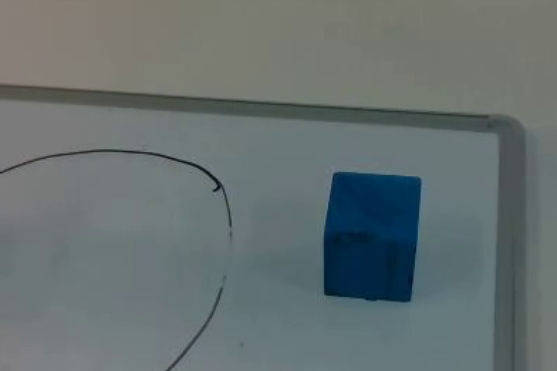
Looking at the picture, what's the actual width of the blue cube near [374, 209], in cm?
4.8 cm
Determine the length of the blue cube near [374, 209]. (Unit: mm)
68 mm
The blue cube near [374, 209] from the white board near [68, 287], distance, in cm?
18.1 cm
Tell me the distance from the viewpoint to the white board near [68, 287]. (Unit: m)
0.493 m
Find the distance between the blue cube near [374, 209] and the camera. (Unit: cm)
45.6 cm
